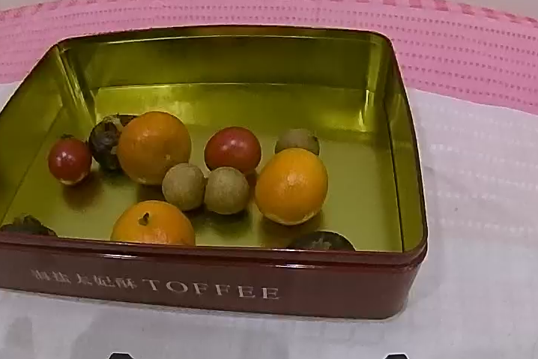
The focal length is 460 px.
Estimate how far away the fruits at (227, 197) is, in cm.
23.5
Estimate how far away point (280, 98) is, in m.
0.305
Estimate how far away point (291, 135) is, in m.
0.258
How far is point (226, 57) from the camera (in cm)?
29.8
